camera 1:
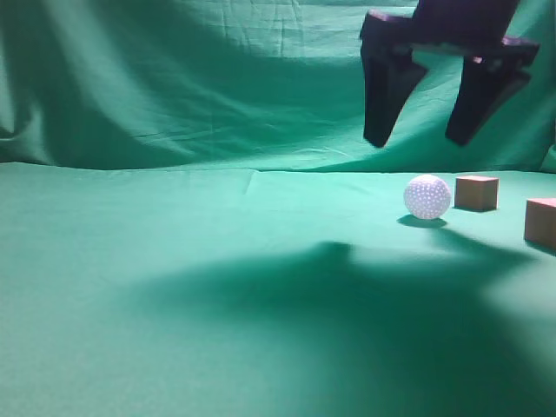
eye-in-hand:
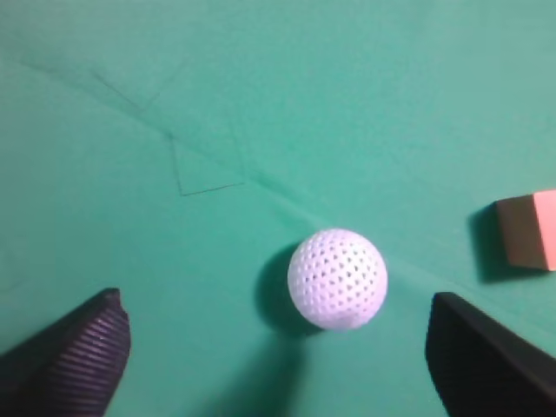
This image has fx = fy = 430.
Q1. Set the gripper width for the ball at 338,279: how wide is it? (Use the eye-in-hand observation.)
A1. I'd say 1.6in.

